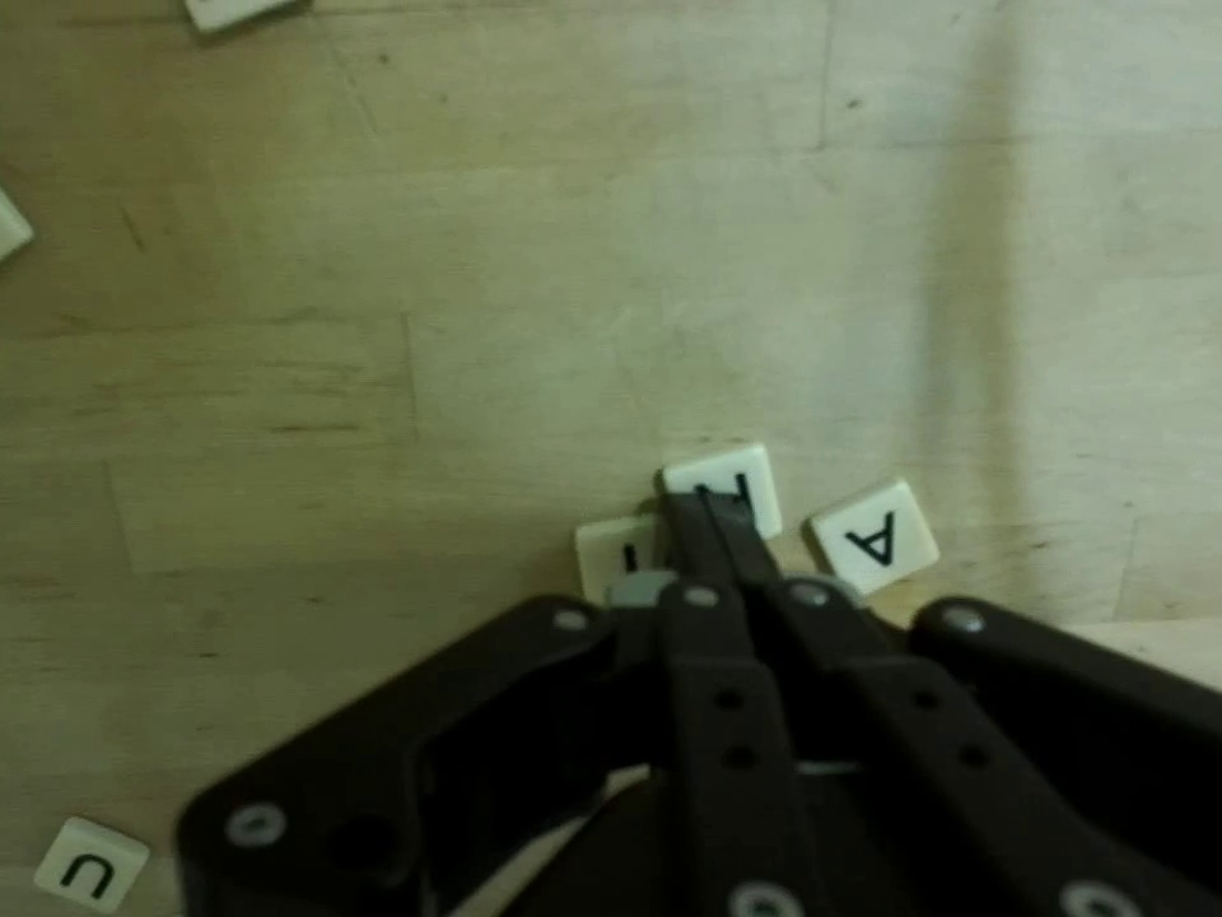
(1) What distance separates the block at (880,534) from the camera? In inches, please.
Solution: Close to 6.9 inches.
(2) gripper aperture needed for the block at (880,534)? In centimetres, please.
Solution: It's about 2.1 centimetres across.
